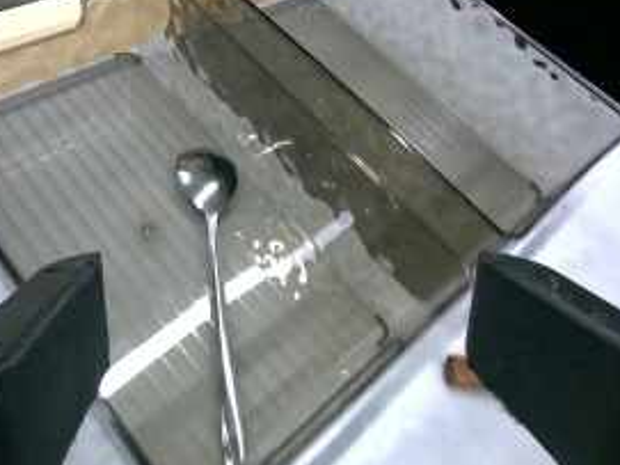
Ranking point <124, 97> and point <300, 72> by distance from the camera, which comes out farther? Tell me briefly.
In this photo, of point <124, 97> and point <300, 72>, the more distant one is point <124, 97>.
How far back from the lens is the spoon at pixel <213, 280> in cm? Round it. Tell me briefly.
From where the picture was taken, the spoon at pixel <213, 280> is about 26 cm away.
depth from camera for point <62, 413>
Use cm. Round it. Tell me briefly.
From the viewpoint of this photo, point <62, 413> is 7 cm away.
What depth would a depth sensor at the camera report for point <351, 129> in cm? Round it. Tell me briefly.
Measured from the camera, point <351, 129> is 26 cm away.
